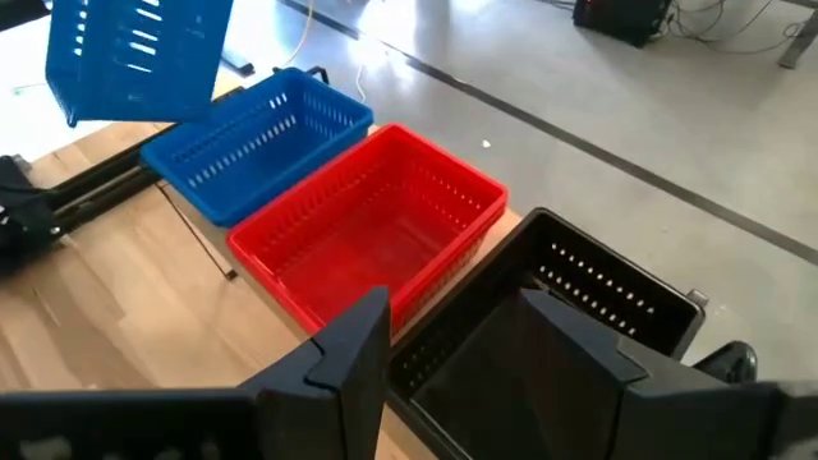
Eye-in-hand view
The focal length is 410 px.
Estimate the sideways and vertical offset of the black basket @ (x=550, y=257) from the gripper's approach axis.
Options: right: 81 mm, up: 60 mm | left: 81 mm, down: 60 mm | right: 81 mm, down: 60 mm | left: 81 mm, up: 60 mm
right: 81 mm, down: 60 mm
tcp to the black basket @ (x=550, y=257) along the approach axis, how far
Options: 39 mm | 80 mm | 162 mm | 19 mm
162 mm
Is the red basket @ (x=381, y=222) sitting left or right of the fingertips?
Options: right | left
left
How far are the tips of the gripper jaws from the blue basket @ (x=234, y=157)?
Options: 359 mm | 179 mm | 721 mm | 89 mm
359 mm
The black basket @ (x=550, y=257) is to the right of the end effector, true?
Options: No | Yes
Yes
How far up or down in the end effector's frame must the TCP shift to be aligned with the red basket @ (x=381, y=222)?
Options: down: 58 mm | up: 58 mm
down: 58 mm
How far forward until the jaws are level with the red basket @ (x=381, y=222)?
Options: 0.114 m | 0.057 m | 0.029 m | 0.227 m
0.227 m
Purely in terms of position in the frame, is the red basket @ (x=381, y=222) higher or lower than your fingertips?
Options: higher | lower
higher
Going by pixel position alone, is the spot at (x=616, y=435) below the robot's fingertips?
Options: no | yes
yes
